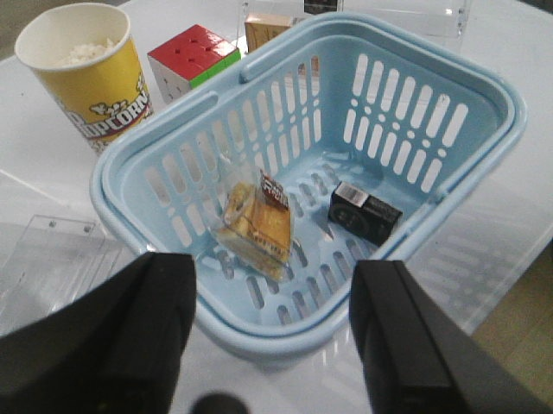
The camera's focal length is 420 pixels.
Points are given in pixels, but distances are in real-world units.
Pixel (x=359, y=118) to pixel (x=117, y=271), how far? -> 32.9 centimeters.
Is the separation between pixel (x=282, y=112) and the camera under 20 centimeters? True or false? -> False.
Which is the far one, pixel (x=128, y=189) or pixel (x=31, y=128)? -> Pixel (x=31, y=128).
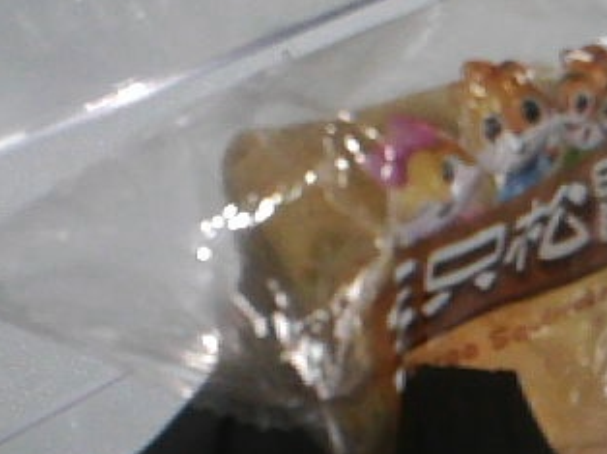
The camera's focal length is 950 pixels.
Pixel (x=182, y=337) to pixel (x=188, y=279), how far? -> 0.7 centimeters.
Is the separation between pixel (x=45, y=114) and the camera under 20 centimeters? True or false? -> False.
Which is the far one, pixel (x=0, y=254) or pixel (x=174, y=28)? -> Pixel (x=174, y=28).
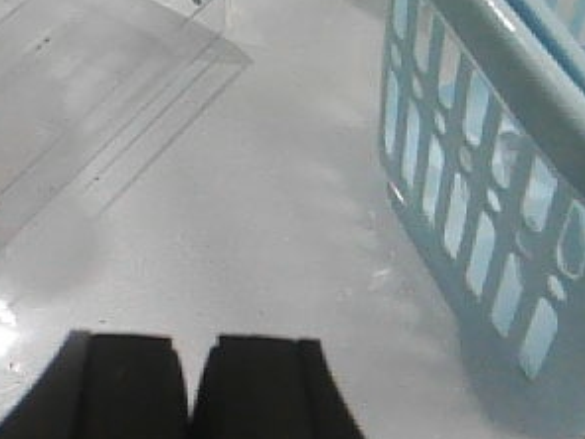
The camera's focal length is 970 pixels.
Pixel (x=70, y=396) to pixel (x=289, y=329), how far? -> 32.0 centimeters.
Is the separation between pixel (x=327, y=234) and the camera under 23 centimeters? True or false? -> False.
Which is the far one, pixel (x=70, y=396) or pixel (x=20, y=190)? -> Pixel (x=20, y=190).
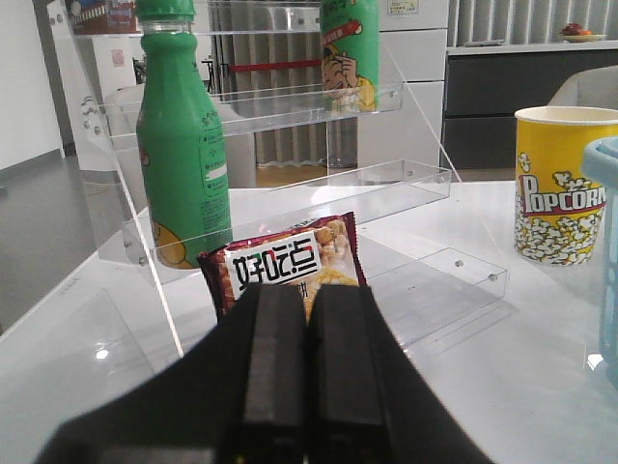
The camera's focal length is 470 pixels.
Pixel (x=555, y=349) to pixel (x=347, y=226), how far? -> 21.9 centimeters.
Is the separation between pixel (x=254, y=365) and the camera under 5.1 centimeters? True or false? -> False.
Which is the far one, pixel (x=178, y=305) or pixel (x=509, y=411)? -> Pixel (x=178, y=305).
